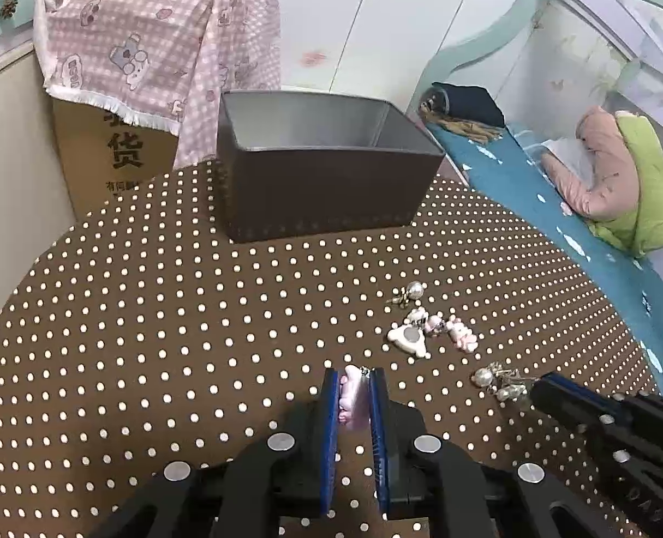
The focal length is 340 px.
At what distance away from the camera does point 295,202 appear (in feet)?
0.666

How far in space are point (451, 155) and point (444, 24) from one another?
66.1cm

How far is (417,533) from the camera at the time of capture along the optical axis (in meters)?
0.117

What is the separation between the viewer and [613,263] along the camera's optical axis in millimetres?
994

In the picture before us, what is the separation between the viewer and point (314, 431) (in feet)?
0.271

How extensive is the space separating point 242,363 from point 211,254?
0.249ft

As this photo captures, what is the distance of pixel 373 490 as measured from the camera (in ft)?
0.423

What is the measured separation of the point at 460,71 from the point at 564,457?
1.616 m

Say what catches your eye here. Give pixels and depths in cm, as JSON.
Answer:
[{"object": "round table", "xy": [137, 343], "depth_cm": 15.1}, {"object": "dark rectangular open box", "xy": [322, 174], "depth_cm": 19.3}]

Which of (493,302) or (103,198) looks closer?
(493,302)

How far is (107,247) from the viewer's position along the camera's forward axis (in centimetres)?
18.4

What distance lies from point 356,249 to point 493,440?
0.152m

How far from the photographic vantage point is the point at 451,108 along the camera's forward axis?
119.1cm

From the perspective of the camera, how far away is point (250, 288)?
7.52 inches

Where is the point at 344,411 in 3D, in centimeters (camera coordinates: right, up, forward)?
(0.4, -5.0, 11.1)

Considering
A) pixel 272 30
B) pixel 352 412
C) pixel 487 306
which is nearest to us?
pixel 352 412

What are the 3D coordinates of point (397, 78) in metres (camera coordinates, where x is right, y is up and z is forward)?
(0.283, 0.878, 1.350)

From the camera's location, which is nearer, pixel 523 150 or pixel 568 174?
pixel 568 174
